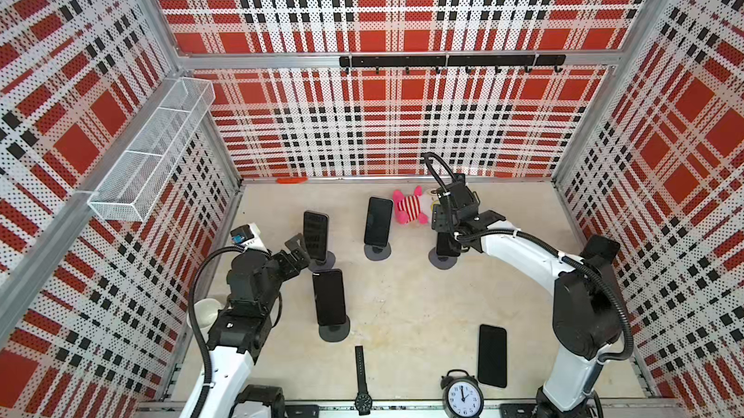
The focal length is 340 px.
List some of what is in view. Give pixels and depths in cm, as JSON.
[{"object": "black phone", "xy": [492, 370], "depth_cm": 81.4}, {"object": "black phone", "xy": [316, 224], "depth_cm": 92.4}, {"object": "grey phone stand", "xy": [328, 332], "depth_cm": 88.3}, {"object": "grey phone stand", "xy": [373, 252], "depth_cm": 103.8}, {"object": "grey phone stand", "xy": [329, 264], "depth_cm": 101.3}, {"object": "black phone", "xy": [379, 213], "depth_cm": 94.6}]
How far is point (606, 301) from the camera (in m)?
0.515
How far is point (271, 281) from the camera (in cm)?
65.0
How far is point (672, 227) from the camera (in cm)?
78.6
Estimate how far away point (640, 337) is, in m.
0.894
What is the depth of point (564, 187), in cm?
125.6
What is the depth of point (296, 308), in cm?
92.8
